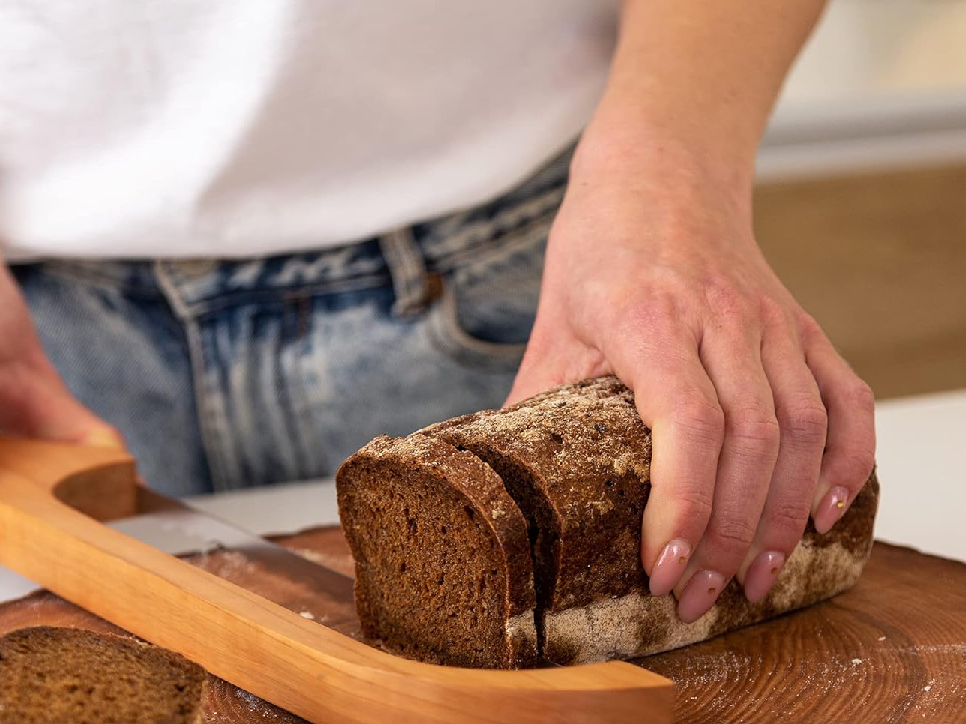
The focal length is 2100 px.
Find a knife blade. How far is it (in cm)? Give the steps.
Pixel: (225, 537)
Opposite edges: (110, 521), (351, 586)
Size in pixels = √((351 − 110)² + (586 − 521)²) = 250 px
True size ≈ 11.1 cm
Depth = focal length × true size / size in pixels = 2100 × 11.1 / 250 = 93.2 cm
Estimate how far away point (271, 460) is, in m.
1.124
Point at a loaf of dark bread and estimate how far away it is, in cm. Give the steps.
Pixel: (562, 534)
Opposite edges: (342, 516), (864, 561)
Size in pixels = √((864 − 342)² + (561 − 516)²) = 524 px
True size ≈ 20.3 cm
Depth = focal length × true size / size in pixels = 2100 × 20.3 / 524 = 81.4 cm
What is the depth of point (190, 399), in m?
1.095
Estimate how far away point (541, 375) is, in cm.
91.1
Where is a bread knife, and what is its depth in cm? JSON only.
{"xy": [282, 638], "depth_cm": 76.9}
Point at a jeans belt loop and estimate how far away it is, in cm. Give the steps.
Pixel: (408, 272)
Opposite edges: (396, 231), (418, 312)
Size in pixels = √((418 − 396)² + (312 − 231)²) = 84 px
True size ≈ 4.3 cm
Depth = focal length × true size / size in pixels = 2100 × 4.3 / 84 = 107.5 cm
